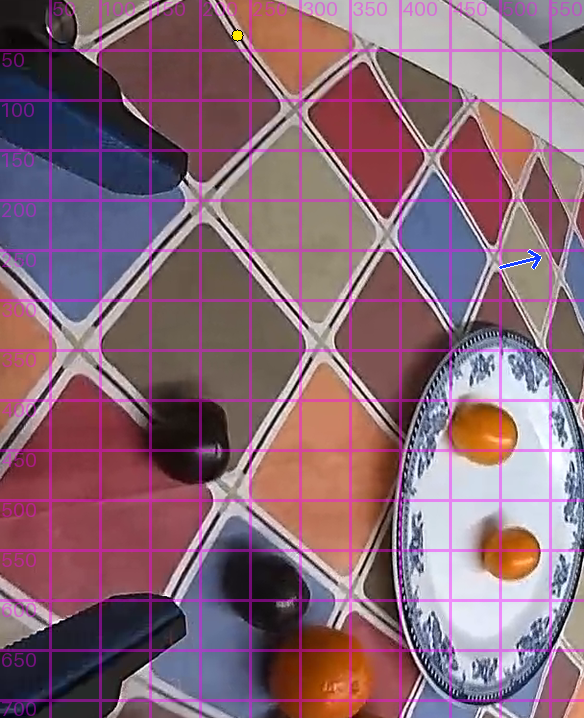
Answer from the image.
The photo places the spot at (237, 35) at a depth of 9.2 in.
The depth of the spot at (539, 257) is 15.6 in.
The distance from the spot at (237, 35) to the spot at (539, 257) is 10.6 in.
